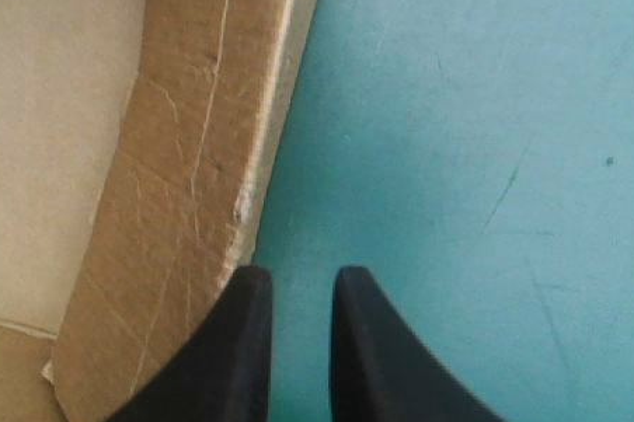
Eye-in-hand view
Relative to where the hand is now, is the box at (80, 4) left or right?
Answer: Left.
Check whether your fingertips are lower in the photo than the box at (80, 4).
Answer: Yes.
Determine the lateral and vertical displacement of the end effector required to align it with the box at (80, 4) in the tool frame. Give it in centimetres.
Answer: Left 9.0 cm, up 2.2 cm.
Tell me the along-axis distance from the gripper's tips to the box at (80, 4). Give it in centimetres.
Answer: 18.5 cm.
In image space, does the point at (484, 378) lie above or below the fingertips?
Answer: Below.
